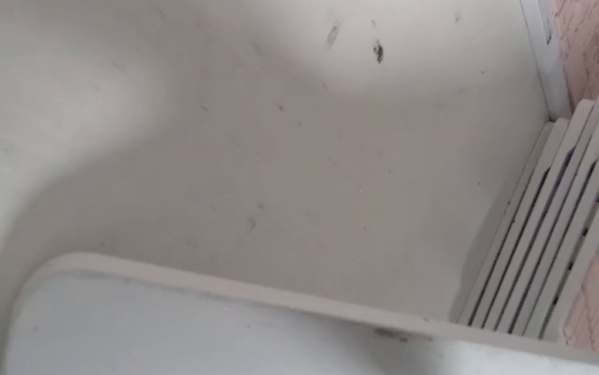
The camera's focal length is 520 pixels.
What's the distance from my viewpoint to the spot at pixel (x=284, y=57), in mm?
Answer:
127 millimetres from the camera.
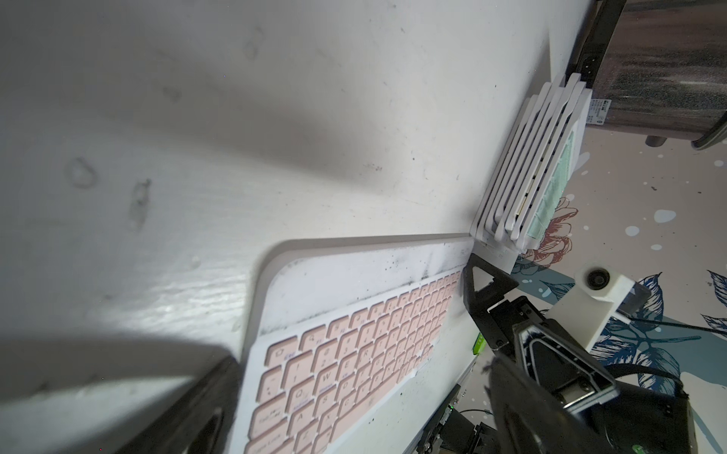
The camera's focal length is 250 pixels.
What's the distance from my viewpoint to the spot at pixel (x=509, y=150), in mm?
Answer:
259 millimetres from the camera.
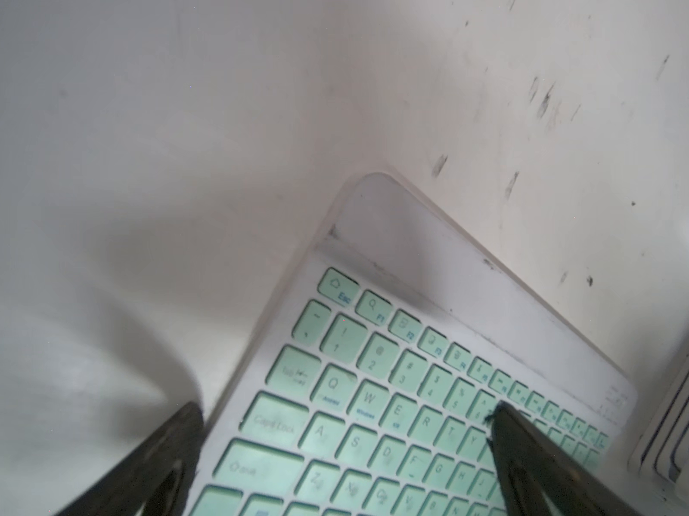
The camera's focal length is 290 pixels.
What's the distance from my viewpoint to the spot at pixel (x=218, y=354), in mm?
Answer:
94 millimetres from the camera.
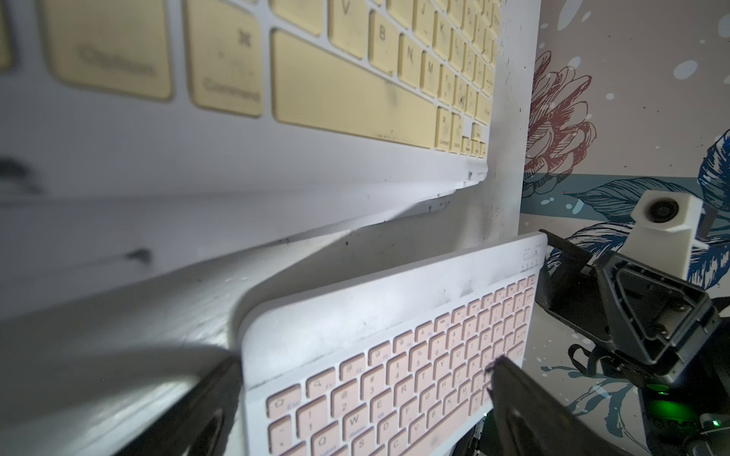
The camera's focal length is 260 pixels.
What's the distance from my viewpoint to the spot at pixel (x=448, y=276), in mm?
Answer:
172 millimetres from the camera.
